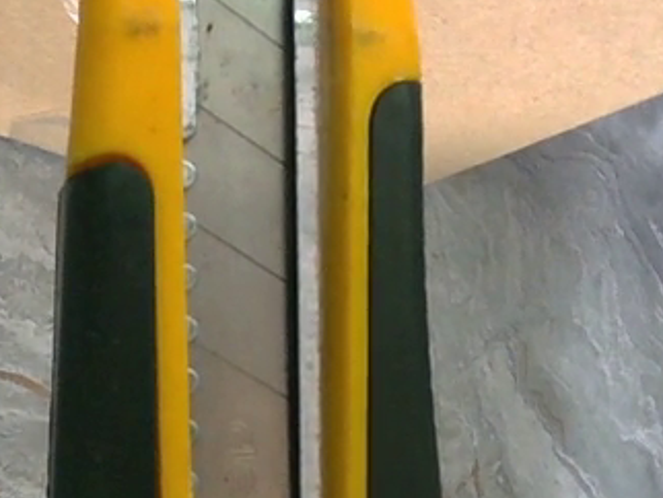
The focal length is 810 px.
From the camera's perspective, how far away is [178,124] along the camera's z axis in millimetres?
65

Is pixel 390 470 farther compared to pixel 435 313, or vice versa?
pixel 435 313

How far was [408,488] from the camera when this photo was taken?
0.07m

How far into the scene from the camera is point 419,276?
0.07m

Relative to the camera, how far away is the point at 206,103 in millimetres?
74

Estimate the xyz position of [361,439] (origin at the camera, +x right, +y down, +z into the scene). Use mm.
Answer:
(2, 15, 65)

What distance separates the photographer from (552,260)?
12.11 inches

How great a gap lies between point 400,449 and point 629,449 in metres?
0.28

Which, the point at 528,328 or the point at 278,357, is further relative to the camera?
the point at 528,328

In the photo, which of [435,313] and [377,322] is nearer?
[377,322]

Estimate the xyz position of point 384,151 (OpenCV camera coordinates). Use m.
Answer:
(0.004, -0.008, 0.069)

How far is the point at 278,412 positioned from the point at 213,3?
0.04m

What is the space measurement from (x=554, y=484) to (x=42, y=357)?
0.623 ft

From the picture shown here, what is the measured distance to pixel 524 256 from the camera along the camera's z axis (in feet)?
0.99

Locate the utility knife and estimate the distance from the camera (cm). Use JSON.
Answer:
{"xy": [243, 365], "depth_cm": 7.1}

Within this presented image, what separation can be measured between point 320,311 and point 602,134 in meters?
0.28

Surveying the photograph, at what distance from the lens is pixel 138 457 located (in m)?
0.06

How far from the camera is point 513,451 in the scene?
0.29 meters
